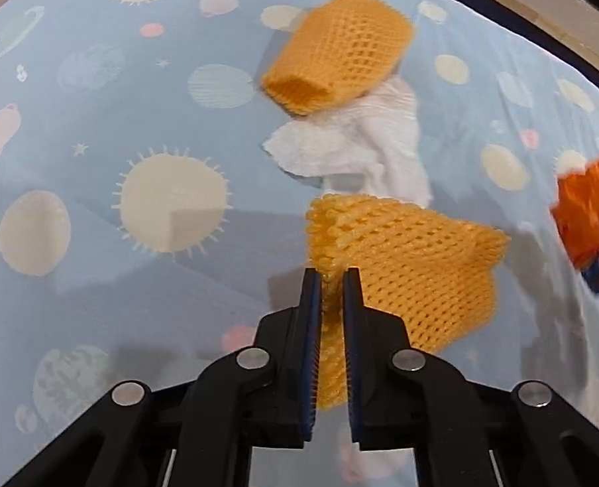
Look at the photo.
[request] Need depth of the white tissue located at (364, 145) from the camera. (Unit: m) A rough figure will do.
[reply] 0.26 m.
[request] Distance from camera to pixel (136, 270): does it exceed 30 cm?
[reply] Nope.
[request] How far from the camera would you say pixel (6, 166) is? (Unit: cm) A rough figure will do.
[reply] 21 cm.
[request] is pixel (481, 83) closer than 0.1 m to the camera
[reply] Nope.
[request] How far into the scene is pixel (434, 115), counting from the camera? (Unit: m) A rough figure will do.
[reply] 0.29 m.
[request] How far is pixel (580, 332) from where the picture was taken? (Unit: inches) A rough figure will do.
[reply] 9 in.
